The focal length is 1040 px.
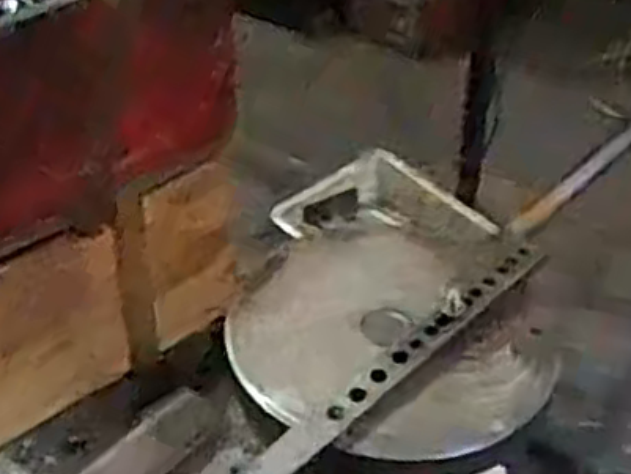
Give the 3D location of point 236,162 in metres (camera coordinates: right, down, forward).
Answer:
(-0.075, -0.070, 0.987)

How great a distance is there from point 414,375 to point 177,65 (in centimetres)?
24.3

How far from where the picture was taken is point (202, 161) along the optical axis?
0.721 metres

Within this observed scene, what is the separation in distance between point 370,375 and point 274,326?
0.070 m

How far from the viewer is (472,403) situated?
1.945 feet

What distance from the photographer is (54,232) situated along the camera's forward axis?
25.69 inches

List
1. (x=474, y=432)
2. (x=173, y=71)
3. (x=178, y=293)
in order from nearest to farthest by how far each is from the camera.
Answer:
(x=474, y=432)
(x=173, y=71)
(x=178, y=293)

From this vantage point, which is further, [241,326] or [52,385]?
[52,385]

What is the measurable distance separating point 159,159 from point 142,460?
0.658ft

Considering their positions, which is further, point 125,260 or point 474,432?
point 125,260

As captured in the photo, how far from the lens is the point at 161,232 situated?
726 millimetres

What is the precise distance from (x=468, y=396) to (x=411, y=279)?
0.111m

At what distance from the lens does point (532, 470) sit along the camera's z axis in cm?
71.4

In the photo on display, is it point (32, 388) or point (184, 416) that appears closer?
point (184, 416)

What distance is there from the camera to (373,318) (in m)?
0.647

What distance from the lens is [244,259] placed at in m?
0.836

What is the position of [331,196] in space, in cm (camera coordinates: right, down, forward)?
(1.2, -3.5, 90.5)

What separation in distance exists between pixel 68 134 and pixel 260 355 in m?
0.176

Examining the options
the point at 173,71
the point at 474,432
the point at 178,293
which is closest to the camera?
the point at 474,432

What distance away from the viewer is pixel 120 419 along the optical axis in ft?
2.486

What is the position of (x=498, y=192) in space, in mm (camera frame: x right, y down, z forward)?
(341, -85, 2044)

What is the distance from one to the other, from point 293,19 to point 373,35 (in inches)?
8.33

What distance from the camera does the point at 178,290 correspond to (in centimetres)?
78.1
